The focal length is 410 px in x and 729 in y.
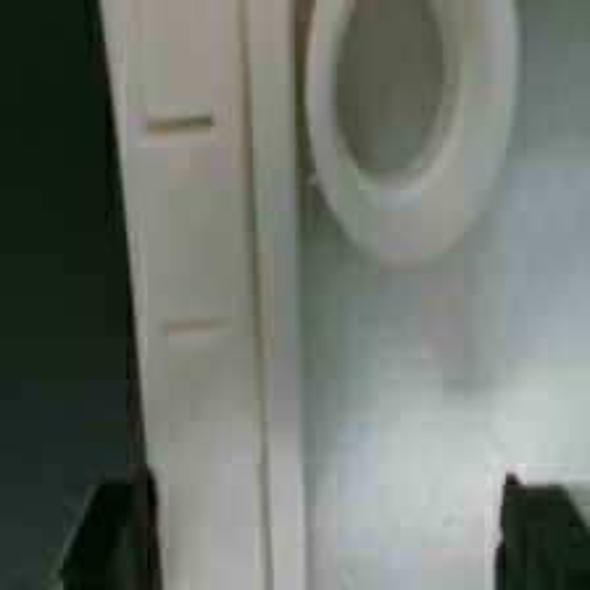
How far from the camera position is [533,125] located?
92mm

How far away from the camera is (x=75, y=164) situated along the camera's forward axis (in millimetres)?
99

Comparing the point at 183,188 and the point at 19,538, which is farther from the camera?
the point at 19,538

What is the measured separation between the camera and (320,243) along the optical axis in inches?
3.83

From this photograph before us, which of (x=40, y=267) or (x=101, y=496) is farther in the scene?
(x=40, y=267)

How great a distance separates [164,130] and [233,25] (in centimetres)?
1.5

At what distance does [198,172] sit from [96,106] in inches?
1.60

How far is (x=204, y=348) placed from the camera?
0.250ft

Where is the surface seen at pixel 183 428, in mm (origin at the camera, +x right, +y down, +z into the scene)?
(-22, 15, 79)

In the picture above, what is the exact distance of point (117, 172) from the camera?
98 mm

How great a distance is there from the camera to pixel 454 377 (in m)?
0.102

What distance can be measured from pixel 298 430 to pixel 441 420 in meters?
0.044

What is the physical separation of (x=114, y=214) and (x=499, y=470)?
10.1cm

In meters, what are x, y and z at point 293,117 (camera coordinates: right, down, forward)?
(-0.001, -0.017, 0.070)

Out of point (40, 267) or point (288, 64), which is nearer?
point (288, 64)

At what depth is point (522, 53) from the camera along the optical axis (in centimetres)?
8.9

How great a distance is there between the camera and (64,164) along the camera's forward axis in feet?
0.324

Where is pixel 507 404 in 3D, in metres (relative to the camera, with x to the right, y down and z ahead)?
(0.051, 0.016, 0.102)

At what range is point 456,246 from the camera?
3.80 inches

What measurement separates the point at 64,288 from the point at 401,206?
0.271 feet

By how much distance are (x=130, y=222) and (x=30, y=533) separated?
7.7 centimetres
